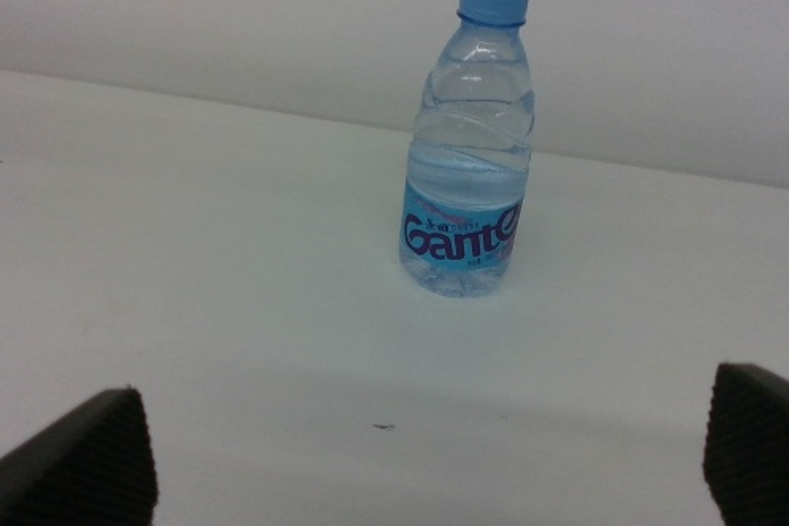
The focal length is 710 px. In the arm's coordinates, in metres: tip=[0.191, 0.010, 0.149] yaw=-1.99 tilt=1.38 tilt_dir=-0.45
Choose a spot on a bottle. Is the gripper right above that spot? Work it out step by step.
Bottle: pixel (469, 152)
Going straight down, the gripper lands: below the picture
Gap right in the picture ≈ 0.031 m
Gap up in the picture ≈ 0.235 m
Picture right, in the arm's axes = (cos(yaw), sin(yaw)) = (cos(-1.99), sin(-1.99)) = (-0.407, -0.913)
Picture up, in the arm's axes = (-sin(yaw), cos(yaw)) = (0.913, -0.407)
Move = gap right × picture right + gap up × picture up = 0.031 × (-0.407, -0.913) + 0.235 × (0.913, -0.407) = (0.202, -0.124) m
New position = tip + move = (0.191, 0.010) + (0.202, -0.124) = (0.393, -0.114) m
Distance to move = √(0.202² + (-0.124)²) = 0.237 m
Lined up (within 0.02 m)? 0.237 ≥ 0.02, so no
